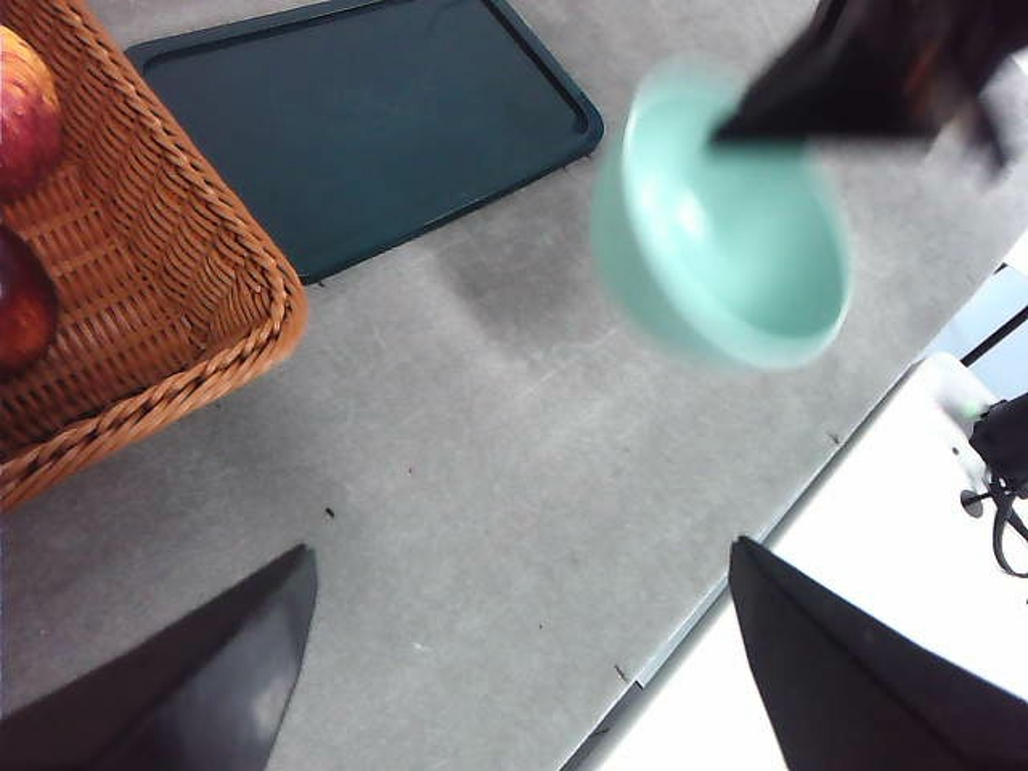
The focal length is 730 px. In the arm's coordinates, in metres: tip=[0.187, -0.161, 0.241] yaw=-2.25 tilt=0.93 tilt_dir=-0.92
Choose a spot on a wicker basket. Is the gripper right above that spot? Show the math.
Wicker basket: pixel (183, 301)
Where the gripper would land: (363, 715)
Error right in the picture: about -0.104 m
Error up in the picture: about 0.168 m
Picture right, in the arm's axes = (cos(yaw), sin(yaw)) = (cos(-2.25), sin(-2.25)) = (-0.628, -0.778)
Picture up, in the arm's axes = (-sin(yaw), cos(yaw)) = (0.778, -0.628)
Move = error right * picture right + error up * picture up = -0.104 * (-0.628, -0.778) + 0.168 * (0.778, -0.628) = (0.196, -0.025) m
Goal = tip + move = (0.187, -0.161) + (0.196, -0.025) = (0.383, -0.186) m
Length of the move = sqrt(0.196^2 + (-0.025)^2) = 0.198 m
Lined up (within 0.02 m)? 0.198 >= 0.02, so no
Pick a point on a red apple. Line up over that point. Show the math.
Red apple: pixel (29, 111)
Where the gripper would land: (363, 715)
Error right in the picture: about -0.167 m
Error up in the picture: about 0.206 m
Picture right, in the arm's axes = (cos(yaw), sin(yaw)) = (cos(-2.25), sin(-2.25)) = (-0.628, -0.778)
Picture up, in the arm's axes = (-sin(yaw), cos(yaw)) = (0.778, -0.628)
Move = error right * picture right + error up * picture up = -0.167 * (-0.628, -0.778) + 0.206 * (0.778, -0.628) = (0.265, 0.001) m
Goal = tip + move = (0.187, -0.161) + (0.265, 0.001) = (0.452, -0.160) m
Length of the move = sqrt(0.265^2 + 0.001^2) = 0.265 m
Lined up already (within 0.02 m)? 0.265 >= 0.02, so no
